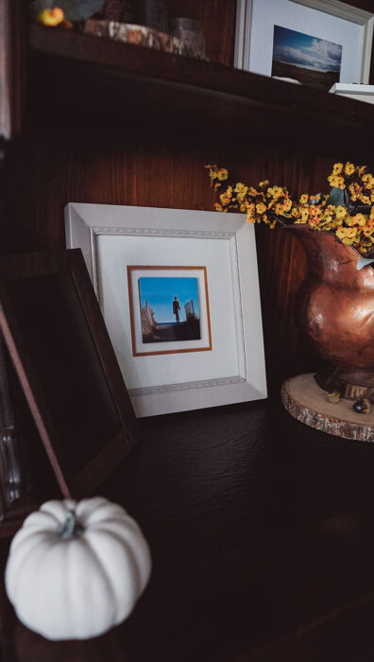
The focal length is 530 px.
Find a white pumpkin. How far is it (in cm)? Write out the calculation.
Pixel: (76, 568)
Edges: (19, 618), (132, 519)
Span in pixels = sqrt((132 - 19)**2 + (618 - 519)**2) = 150 px
Actual span ~ 12.2 cm
Distance from the camera = focal length * actual span / span in pixels = 530 * 12.2 / 150 = 43.1 cm
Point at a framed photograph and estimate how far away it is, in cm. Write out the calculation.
Pixel: (177, 302)
Edges: (122, 207), (233, 402)
Span in pixels = sqrt((233 - 122)**2 + (402 - 207)**2) = 224 px
Actual span ~ 32.1 cm
Distance from the camera = focal length * actual span / span in pixels = 530 * 32.1 / 224 = 76.0 cm
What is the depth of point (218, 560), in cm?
51.0
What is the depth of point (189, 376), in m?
0.77
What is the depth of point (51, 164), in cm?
70.7
